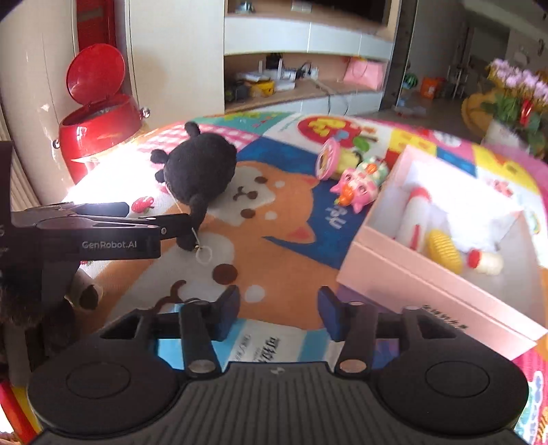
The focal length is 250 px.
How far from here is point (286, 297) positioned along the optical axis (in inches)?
8.03

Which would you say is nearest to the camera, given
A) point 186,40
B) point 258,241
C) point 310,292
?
point 310,292

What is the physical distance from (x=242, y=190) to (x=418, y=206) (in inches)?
8.10

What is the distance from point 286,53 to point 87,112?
144.8 centimetres

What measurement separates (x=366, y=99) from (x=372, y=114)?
0.594ft

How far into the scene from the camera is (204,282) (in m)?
0.208

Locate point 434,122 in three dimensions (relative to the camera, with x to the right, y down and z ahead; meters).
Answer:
(1.702, -1.184, 2.212)

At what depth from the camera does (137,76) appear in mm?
768

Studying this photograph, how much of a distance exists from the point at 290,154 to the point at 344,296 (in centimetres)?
23.2

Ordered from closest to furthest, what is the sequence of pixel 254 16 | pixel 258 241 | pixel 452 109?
1. pixel 258 241
2. pixel 254 16
3. pixel 452 109

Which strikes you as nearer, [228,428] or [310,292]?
[228,428]

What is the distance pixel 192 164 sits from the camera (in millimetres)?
234

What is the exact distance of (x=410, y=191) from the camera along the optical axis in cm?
31.1

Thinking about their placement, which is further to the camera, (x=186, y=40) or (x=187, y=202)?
(x=186, y=40)

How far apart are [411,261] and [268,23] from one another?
134.5cm

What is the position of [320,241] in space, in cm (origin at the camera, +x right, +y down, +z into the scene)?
(4.2, 1.0, 24.9)

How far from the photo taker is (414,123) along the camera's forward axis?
2.052m

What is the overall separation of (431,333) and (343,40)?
1875mm

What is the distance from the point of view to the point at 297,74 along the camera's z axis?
1639 mm

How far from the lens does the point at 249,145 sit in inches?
14.70

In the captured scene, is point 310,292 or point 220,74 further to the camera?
point 220,74

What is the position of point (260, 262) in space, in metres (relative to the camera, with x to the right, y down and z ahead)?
(-0.016, 0.028, 0.228)

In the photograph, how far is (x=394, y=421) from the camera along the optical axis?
0.122ft
